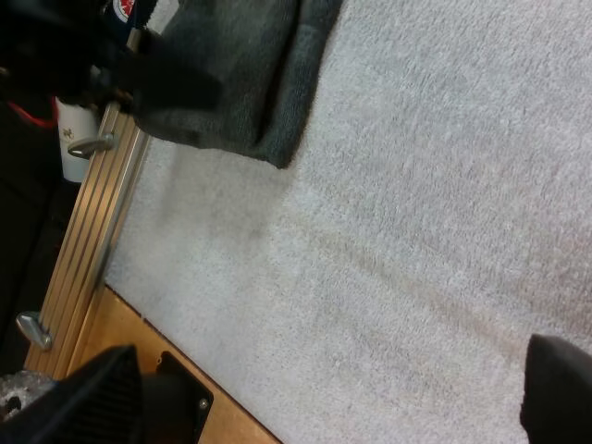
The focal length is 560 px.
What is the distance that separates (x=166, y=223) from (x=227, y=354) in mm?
159

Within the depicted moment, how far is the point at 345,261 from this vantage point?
0.411 meters

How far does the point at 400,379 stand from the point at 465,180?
136mm

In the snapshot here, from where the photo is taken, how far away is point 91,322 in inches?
27.29

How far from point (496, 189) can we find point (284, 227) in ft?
0.581

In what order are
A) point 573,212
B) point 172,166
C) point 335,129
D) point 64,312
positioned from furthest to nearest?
point 64,312, point 172,166, point 335,129, point 573,212

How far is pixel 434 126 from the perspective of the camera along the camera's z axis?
370 mm

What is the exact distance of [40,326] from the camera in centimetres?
75.0

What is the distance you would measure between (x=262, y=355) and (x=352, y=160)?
0.177 meters

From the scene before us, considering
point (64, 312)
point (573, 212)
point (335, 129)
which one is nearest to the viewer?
point (573, 212)

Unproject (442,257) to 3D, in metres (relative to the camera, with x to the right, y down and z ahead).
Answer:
(0.089, 0.017, 0.358)

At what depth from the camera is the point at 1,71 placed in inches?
13.38

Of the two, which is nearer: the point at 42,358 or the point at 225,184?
the point at 225,184

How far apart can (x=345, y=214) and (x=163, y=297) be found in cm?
24.7

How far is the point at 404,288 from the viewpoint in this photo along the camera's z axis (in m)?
0.376

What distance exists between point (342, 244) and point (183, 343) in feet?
0.724

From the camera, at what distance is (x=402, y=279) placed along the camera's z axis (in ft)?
1.235

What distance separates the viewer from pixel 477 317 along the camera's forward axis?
0.340 meters

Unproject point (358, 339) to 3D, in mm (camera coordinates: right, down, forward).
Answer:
(39, 77, 398)

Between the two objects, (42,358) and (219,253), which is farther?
(42,358)

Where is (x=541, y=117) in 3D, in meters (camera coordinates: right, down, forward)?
(0.136, -0.064, 0.324)

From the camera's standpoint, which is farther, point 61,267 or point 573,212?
point 61,267

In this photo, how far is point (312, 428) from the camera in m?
0.422
